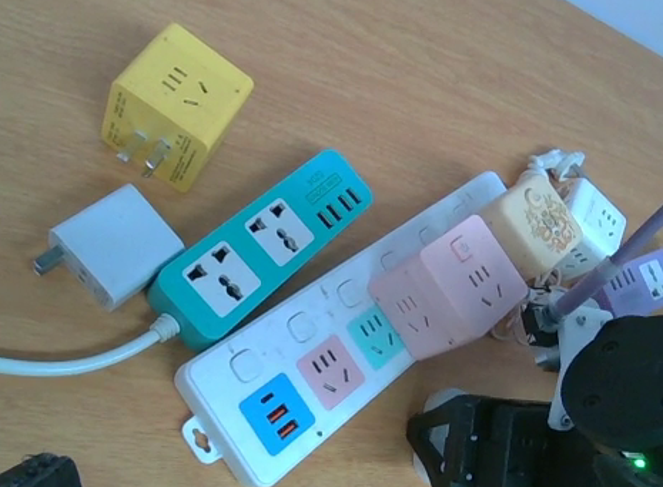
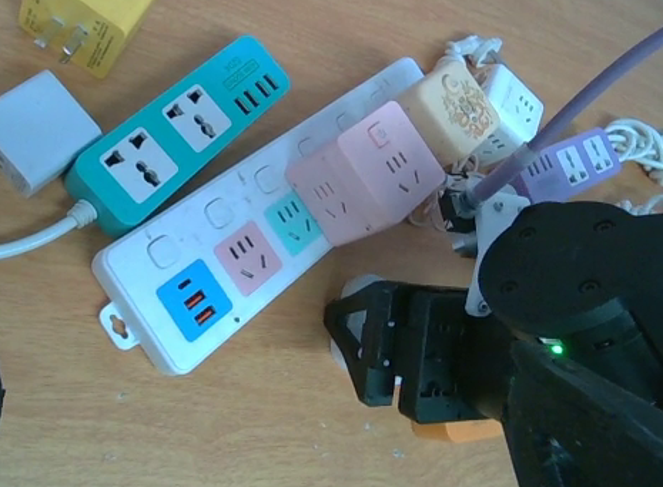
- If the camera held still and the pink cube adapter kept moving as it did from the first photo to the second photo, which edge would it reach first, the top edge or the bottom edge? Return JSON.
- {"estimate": "the top edge"}
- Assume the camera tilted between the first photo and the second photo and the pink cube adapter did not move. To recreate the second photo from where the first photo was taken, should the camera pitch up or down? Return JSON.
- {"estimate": "down"}
